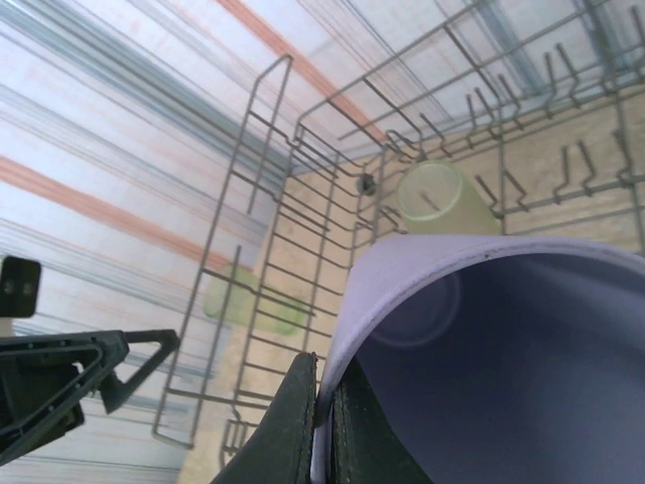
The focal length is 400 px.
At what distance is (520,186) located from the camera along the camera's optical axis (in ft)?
1.459

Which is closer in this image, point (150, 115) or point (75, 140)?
point (75, 140)

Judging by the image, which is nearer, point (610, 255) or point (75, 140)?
point (610, 255)

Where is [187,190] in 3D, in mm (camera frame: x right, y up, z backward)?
(-267, 100, -800)

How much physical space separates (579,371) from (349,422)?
10.2 cm

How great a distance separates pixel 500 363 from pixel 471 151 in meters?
0.421

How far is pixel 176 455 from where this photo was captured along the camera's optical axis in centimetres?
77.4

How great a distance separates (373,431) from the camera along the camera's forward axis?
0.062 m

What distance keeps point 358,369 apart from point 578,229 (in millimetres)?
383

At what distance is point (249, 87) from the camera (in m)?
0.692

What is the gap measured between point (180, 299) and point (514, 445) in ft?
2.436

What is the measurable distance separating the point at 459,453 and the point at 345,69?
0.548m

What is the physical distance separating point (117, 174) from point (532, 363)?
29.40 inches

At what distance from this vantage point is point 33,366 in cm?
24.5

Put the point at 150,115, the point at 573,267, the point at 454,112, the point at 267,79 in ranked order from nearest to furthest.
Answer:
the point at 573,267, the point at 454,112, the point at 267,79, the point at 150,115

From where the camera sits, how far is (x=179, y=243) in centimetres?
78.8

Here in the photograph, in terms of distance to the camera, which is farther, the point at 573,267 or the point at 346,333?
the point at 573,267

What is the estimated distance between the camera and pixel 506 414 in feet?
0.456

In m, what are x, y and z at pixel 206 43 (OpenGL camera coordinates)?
(-0.179, 0.307, -0.620)

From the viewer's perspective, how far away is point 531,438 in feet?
0.421

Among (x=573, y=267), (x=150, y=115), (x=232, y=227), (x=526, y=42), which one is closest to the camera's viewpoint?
(x=573, y=267)

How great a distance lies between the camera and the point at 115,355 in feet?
0.751

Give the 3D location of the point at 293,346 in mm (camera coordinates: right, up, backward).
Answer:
(-41, -168, -624)
